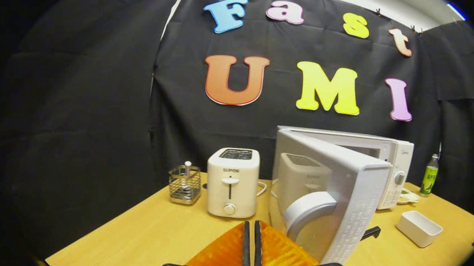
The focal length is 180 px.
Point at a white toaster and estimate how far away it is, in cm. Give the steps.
Position in the image: (232, 163)
Edges: (207, 181), (257, 184)
Apparent size = sqrt((257 - 207)^2 + (184 - 181)^2) = 50 px
Real size ≈ 11.2 cm
Depth = focal length * real size / apparent size = 180 * 11.2 / 50 = 40.3 cm
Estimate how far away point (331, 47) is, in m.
0.761
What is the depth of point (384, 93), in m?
0.739
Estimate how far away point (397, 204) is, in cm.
44.1
